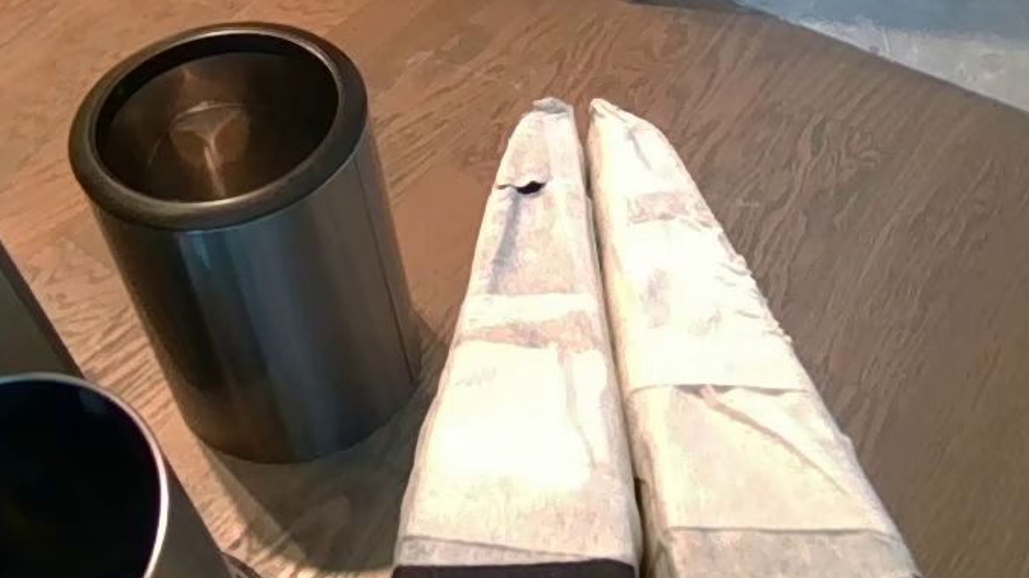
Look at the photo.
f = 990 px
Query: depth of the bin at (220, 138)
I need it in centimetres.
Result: 75.7
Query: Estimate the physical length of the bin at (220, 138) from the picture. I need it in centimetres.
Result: 36.4
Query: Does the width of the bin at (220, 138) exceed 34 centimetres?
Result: nope
